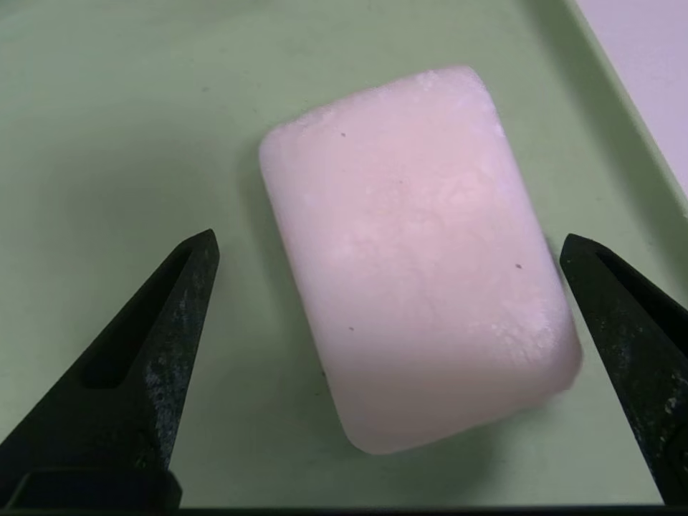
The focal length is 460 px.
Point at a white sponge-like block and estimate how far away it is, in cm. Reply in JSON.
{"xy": [426, 274], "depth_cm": 10.5}
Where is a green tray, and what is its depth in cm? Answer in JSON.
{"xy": [87, 110], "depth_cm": 13.9}
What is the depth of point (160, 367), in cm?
8.3
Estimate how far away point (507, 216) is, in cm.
10.6
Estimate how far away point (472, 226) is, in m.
0.106
